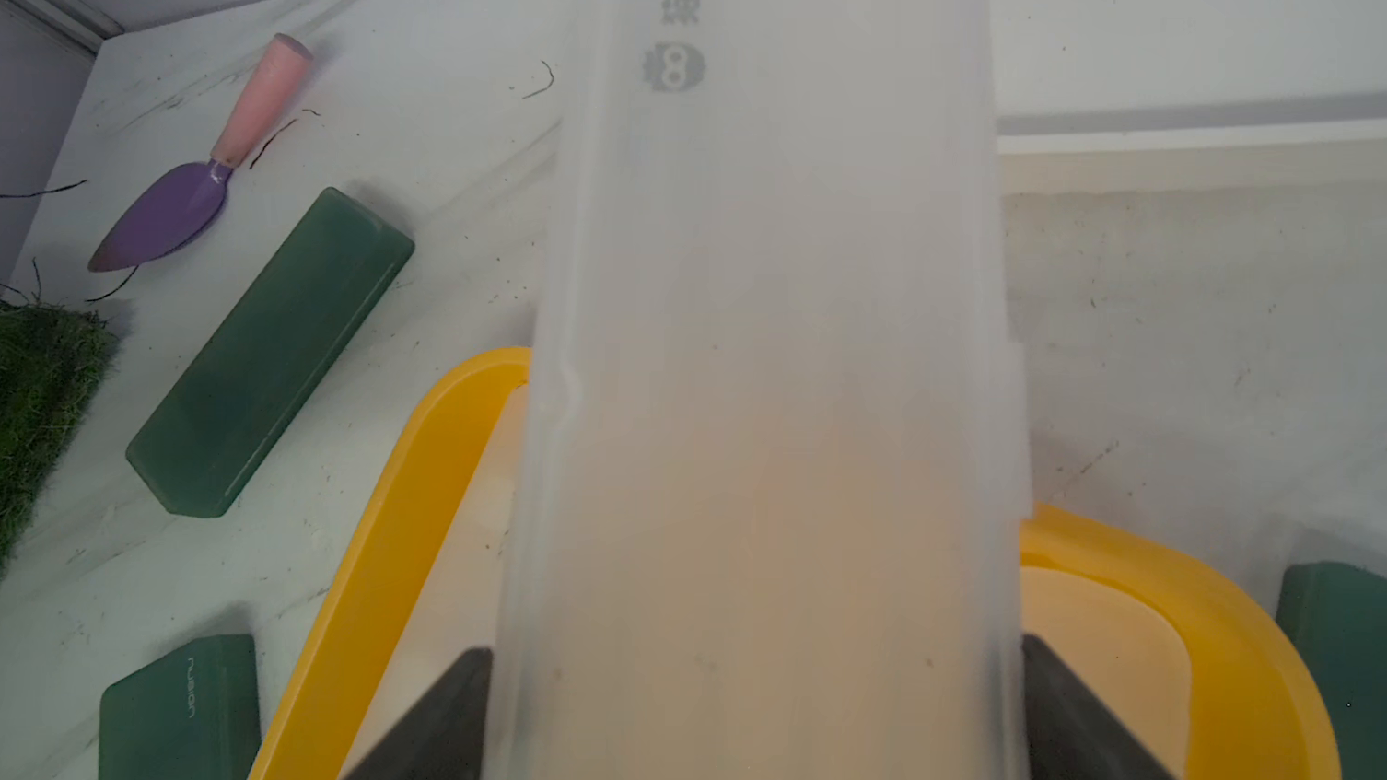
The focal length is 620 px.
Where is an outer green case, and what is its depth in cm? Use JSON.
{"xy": [215, 424], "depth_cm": 36.9}
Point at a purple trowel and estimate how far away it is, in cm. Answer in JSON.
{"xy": [179, 206], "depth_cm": 46.4}
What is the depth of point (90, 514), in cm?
40.1
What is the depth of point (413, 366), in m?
0.38
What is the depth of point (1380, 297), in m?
0.28
